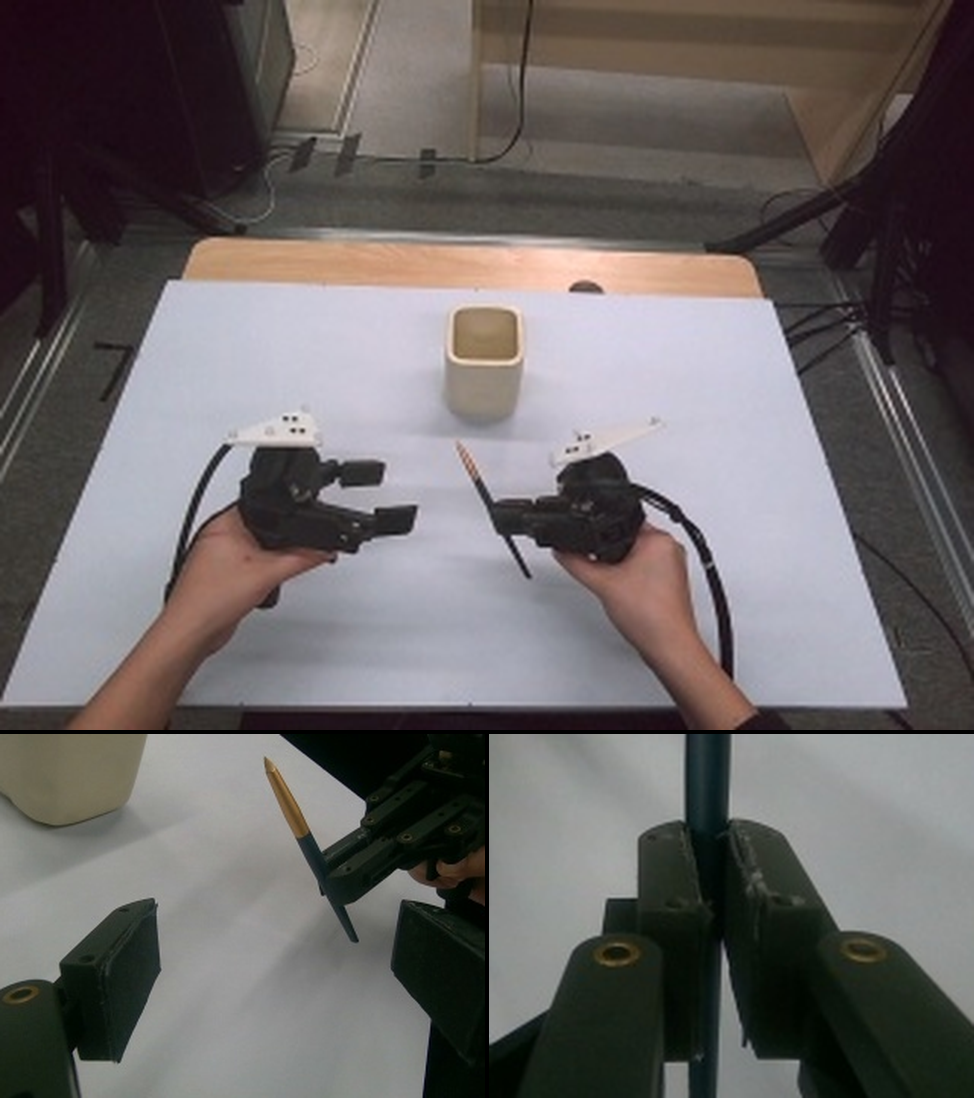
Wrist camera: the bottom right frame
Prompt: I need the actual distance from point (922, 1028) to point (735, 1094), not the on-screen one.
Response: 11.0 cm

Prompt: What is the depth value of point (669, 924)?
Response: 7.6 cm

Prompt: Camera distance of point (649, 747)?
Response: 22.6 cm

